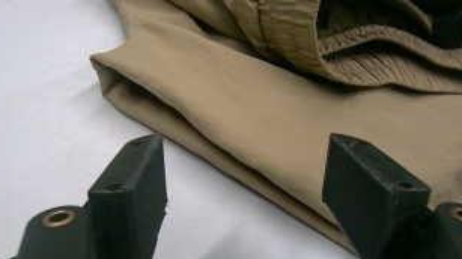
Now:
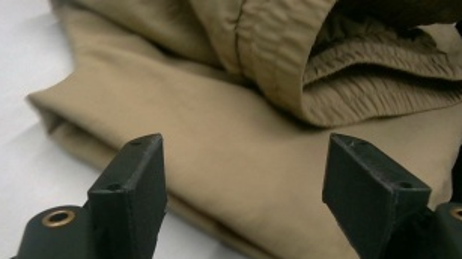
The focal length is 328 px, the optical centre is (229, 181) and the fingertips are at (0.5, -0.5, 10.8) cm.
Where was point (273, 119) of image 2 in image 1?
[310, 88]
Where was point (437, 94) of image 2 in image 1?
[457, 81]
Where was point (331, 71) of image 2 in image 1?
[354, 43]
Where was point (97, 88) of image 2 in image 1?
[150, 54]
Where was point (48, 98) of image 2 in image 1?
[110, 58]
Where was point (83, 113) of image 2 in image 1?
[142, 72]
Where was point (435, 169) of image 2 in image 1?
[459, 149]
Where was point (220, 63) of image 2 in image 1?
[248, 40]
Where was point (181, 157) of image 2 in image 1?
[225, 117]
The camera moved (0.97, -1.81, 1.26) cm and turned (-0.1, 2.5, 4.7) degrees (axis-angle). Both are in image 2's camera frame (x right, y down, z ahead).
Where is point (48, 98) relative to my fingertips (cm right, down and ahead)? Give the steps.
Same point in image 1: (110, 58)
Lens distortion: small
Corrected for the turn = (110, 58) rotated by (0.1, -2.5, -4.7) degrees = (84, 66)
Parallax in x = 84 - 48 = 36 px
Pixels from centre = 84 - 229 = -145 px
Depth = (focal length · move right - pixels from centre · move ahead) / parallax = (328 · 0.97 - (-145) · 1.26) / 36 = (318.16 - (-182.7)) / 36 = 500.86 / 36 = 13.9 cm
Right of the camera = (x - centre x) · depth / focal length = (48 - 229) · 13.9 / 328 = -7.7 cm
Down from the camera = (y - centre y) · depth / focal length = (98 - 181) · 13.9 / 328 = -3.5 cm
Offset = (right, down, depth) - fingertips = (-7.7, -3.5, 13.9) - (0.5, -0.5, 10.8) = (-8.2, -3.0, 3.1) cm
Would the fingertips close on that exact spot? no
